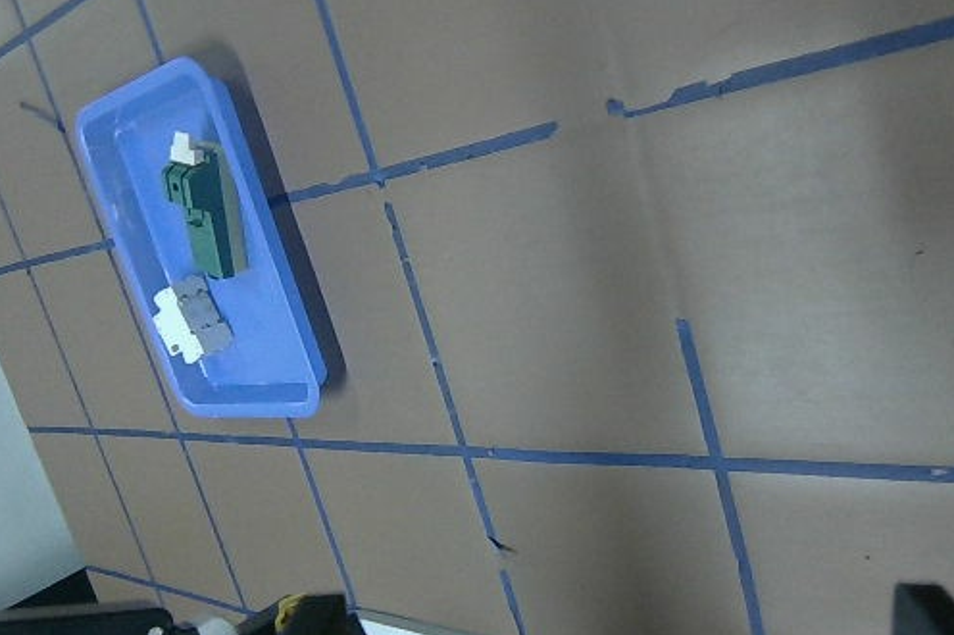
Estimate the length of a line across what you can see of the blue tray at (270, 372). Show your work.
Real size ≈ 33.4 cm
Edge pixels: (139, 80), (258, 416)
Apparent size = √((258 - 139)² + (416 - 80)²) = 356 px
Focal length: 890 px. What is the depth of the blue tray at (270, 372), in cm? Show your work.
Distance = focal length × real size / apparent size = 890 × 33.4 / 356 = 83.5 cm
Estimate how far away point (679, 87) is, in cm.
51.5
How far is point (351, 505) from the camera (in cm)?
87.2
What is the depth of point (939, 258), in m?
0.459
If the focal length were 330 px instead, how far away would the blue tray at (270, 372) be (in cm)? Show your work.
Distance = focal length × real size / apparent size = 330 × 33.4 / 356 = 31.0 cm
